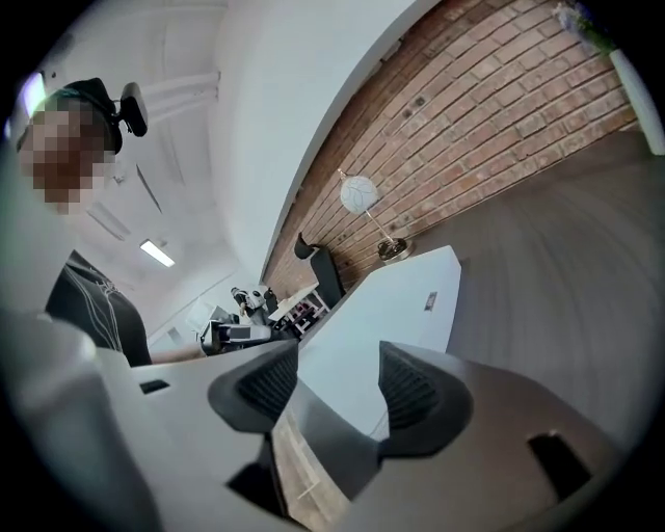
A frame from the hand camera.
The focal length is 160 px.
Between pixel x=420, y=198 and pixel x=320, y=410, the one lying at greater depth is pixel x=420, y=198.
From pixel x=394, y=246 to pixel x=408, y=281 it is 377mm.
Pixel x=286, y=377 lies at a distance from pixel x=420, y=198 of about 775mm.
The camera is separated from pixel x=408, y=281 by 276mm.
